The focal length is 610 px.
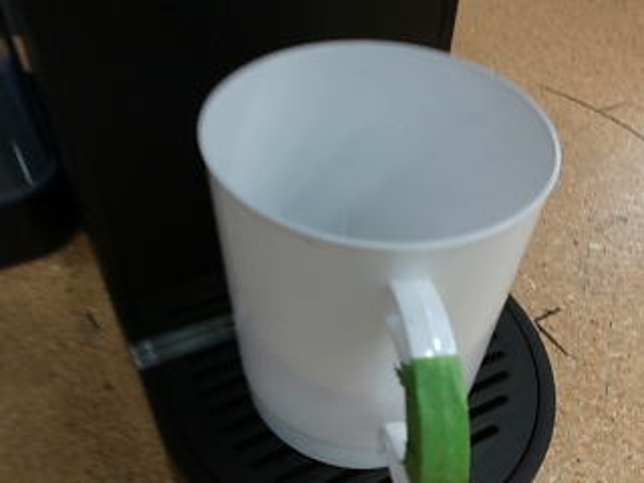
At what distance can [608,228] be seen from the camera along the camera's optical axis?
0.916 ft

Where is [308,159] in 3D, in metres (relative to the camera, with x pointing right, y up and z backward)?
(-0.006, 0.022, -0.166)

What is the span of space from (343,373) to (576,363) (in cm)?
13.0

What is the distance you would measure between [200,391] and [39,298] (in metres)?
0.096

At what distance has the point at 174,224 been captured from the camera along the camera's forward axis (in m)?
0.186

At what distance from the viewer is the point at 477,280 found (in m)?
0.114

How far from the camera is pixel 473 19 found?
43.7 cm

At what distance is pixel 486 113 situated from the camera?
14.6 cm

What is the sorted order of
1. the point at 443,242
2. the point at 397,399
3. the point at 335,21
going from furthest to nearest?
1. the point at 335,21
2. the point at 397,399
3. the point at 443,242

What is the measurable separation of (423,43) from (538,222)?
126mm

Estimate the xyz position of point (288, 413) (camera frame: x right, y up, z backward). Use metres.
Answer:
(-0.010, -0.042, -0.148)

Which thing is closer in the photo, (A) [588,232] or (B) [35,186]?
(B) [35,186]

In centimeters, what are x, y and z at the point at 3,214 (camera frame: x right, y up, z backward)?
(-12.2, 1.0, -23.1)

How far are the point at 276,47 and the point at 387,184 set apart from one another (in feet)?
0.155

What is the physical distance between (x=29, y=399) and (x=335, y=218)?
11.9 centimetres

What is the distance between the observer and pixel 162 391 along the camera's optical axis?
17.7 centimetres

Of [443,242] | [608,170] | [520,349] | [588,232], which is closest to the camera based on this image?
[443,242]

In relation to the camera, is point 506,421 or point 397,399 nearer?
point 397,399

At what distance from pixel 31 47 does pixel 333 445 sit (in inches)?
4.63

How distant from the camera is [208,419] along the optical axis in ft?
0.557

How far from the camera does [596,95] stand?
0.366 metres

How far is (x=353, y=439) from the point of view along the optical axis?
0.148 m

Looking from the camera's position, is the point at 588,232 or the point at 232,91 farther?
the point at 588,232
